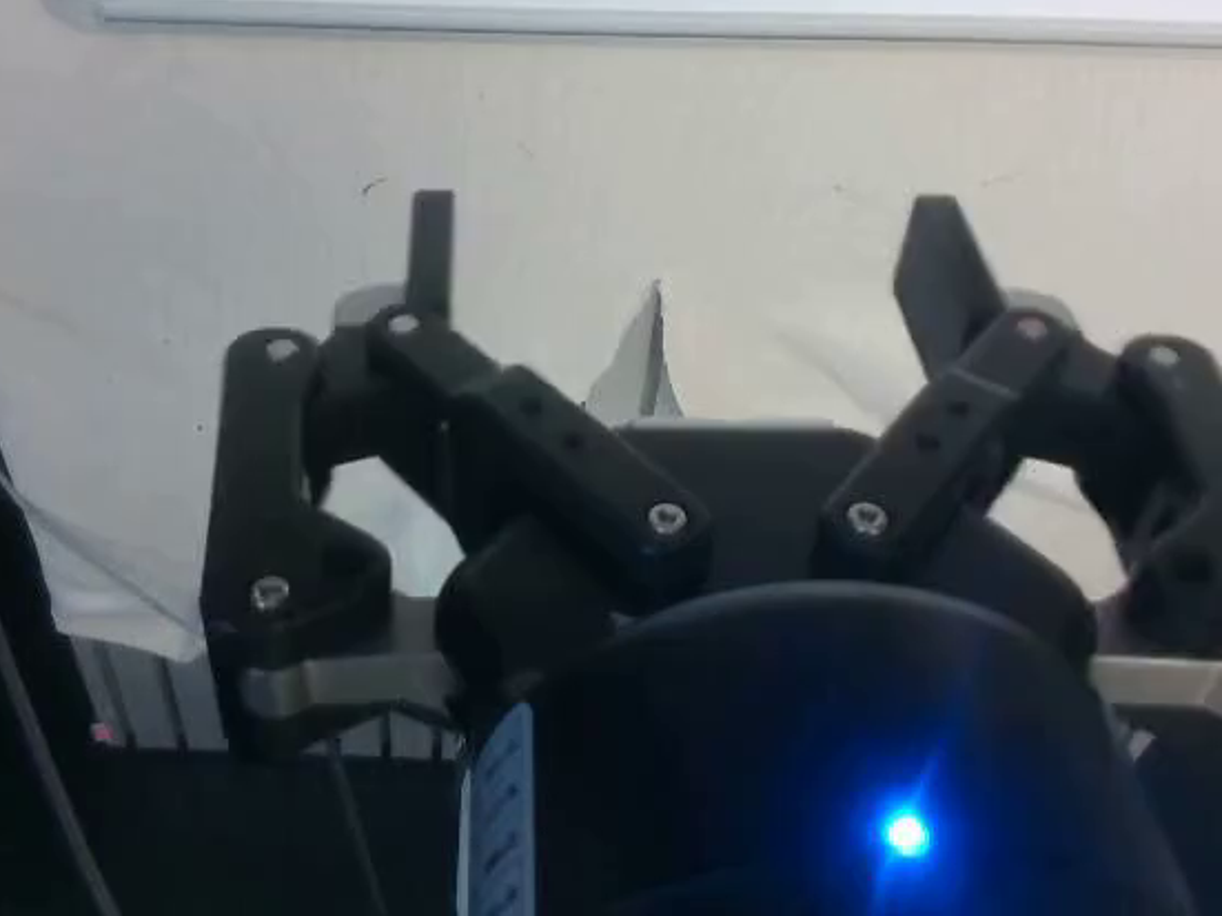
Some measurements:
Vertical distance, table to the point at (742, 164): 0.00 m
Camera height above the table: 0.51 m
